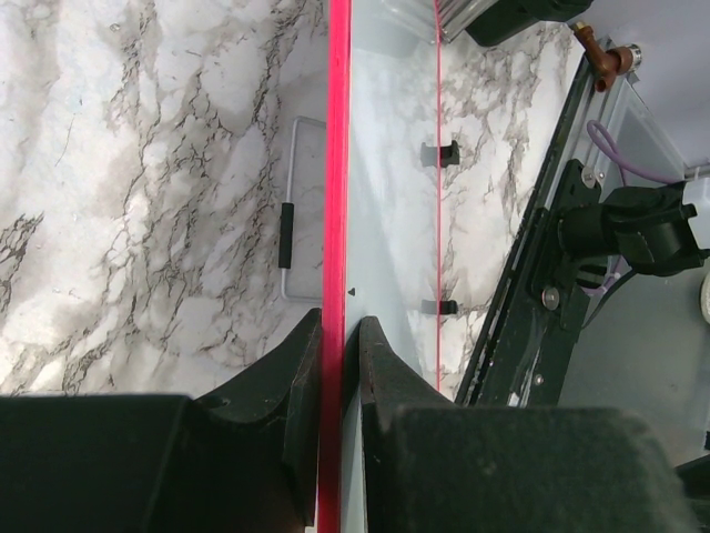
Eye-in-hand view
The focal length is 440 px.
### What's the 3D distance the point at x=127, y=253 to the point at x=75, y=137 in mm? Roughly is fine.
82 mm.

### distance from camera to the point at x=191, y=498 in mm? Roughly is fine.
41 mm.

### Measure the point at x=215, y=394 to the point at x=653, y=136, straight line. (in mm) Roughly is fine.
807 mm.

